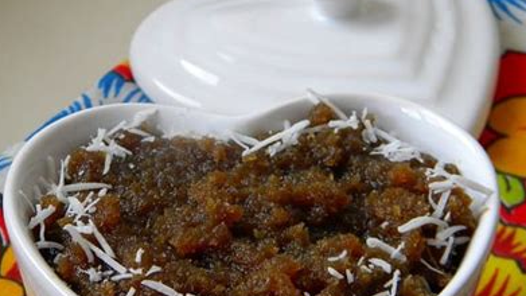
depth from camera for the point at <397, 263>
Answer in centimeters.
The depth is 31.4 centimeters.

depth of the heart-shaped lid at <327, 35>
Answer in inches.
Maybe 16.4 inches.

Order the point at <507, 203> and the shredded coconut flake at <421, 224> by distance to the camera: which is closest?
The shredded coconut flake at <421, 224> is closest.

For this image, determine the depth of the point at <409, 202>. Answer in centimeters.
It's 32.5 centimeters away.

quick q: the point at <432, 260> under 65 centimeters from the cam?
Yep.

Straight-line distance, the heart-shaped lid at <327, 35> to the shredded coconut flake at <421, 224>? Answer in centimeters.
Looks like 11.0 centimeters.

